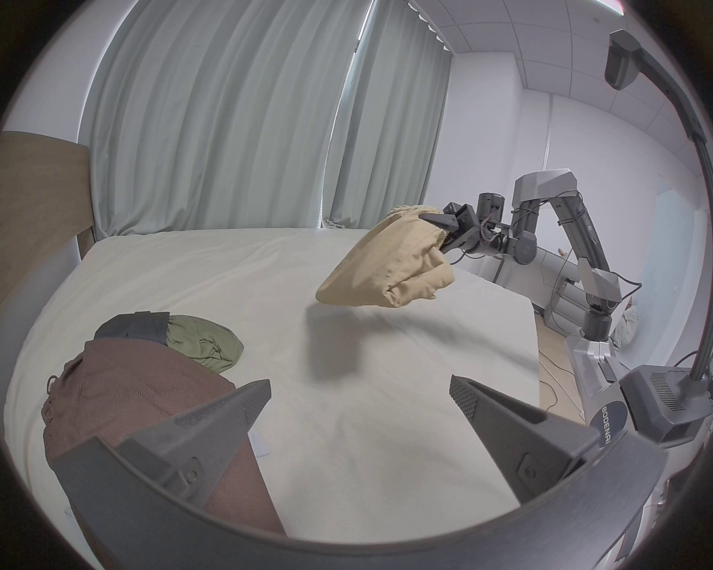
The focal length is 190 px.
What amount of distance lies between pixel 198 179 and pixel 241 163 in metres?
0.26

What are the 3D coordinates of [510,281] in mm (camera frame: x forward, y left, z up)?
(2122, -2025, 41)

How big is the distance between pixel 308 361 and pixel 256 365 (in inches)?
3.44

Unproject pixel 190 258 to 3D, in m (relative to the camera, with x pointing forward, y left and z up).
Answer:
(0.533, 0.571, 0.093)

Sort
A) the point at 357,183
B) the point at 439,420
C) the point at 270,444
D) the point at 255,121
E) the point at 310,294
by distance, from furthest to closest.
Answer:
the point at 357,183, the point at 255,121, the point at 310,294, the point at 439,420, the point at 270,444

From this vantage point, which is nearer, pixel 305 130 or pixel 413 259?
pixel 413 259

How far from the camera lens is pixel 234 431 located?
0.188 ft

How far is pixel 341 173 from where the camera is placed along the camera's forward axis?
4.490ft

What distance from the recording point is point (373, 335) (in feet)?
1.34

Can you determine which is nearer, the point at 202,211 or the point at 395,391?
the point at 395,391

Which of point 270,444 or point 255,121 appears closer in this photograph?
point 270,444

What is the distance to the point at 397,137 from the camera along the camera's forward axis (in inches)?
59.46

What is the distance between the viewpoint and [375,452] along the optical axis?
0.19 m

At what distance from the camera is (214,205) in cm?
89.7

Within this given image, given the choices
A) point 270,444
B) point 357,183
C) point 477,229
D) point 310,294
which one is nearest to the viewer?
point 270,444

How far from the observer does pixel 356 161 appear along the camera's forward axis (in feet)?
4.44

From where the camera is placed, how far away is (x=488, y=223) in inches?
12.75

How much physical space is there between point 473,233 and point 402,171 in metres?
1.81

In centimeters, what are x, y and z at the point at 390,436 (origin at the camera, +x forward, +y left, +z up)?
(21.7, -4.7, -20.5)

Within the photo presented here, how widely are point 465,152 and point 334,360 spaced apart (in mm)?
2453

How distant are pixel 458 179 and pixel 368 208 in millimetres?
1135

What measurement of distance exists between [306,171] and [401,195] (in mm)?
1085

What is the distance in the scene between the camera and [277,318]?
0.39 metres
